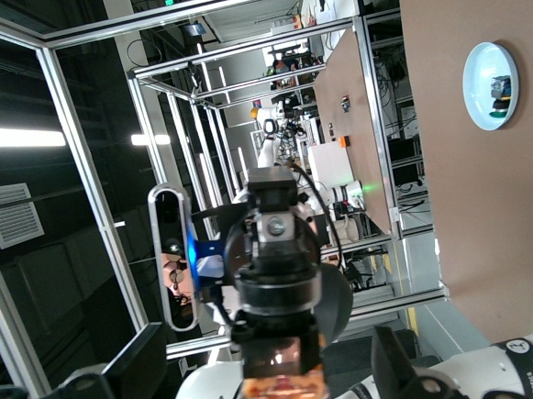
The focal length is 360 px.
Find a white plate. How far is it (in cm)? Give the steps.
Position in the image: (490, 60)
Edges: (490, 43), (490, 129)
Apparent span = 129 - 43 = 86 px
Real span: about 17.6 cm
Depth = focal length * real span / apparent span = 360 * 17.6 / 86 = 73.7 cm
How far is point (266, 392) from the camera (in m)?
0.13
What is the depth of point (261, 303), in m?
0.13
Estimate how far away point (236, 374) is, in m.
0.49
